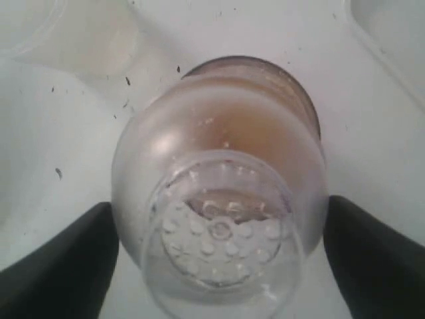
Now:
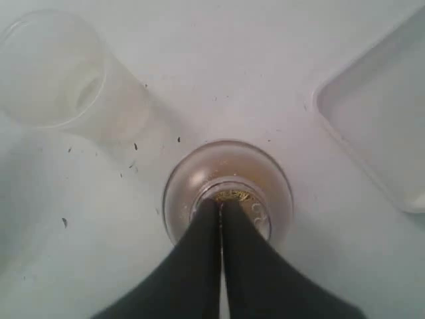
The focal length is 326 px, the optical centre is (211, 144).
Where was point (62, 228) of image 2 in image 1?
[56, 180]
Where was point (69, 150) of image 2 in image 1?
[52, 89]
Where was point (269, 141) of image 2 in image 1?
[289, 63]
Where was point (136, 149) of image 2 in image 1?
[129, 84]
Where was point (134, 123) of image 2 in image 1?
[121, 51]
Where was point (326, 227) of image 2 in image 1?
[360, 163]
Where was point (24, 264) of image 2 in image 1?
[22, 219]
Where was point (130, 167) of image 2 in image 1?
[124, 106]
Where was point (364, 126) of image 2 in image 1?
[411, 34]
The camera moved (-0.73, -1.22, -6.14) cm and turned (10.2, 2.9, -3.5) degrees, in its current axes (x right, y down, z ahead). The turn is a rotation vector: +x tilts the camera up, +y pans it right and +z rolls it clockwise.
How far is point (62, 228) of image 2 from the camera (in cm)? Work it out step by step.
In image 1: (56, 180)
Lens distortion: small
With the camera's turn undone = (56, 180) rotated by (-10.2, -2.9, 3.5) degrees = (26, 232)
Parallax in x = 26 - 62 = -36 px
Pixels from centre = 26 - 211 = -185 px
Depth = (focal length * move right - pixels from centre * move ahead) / parallax = (326 * (-0.73) - (-185) * (-6.14)) / (-36) = (-237.98 - 1135.9) / (-36) = -1373.88 / (-36) = 38.2 cm
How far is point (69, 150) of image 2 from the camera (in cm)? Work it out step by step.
In image 1: (52, 89)
Lens distortion: small
With the camera's turn undone = (52, 89) rotated by (-10.2, -2.9, 3.5) degrees = (36, 137)
Parallax in x = 36 - 69 = -33 px
Pixels from centre = 36 - 211 = -175 px
Depth = (focal length * move right - pixels from centre * move ahead) / parallax = (326 * (-0.73) - (-175) * (-6.14)) / (-33) = (-237.98 - 1074.5) / (-33) = -1312.48 / (-33) = 39.8 cm
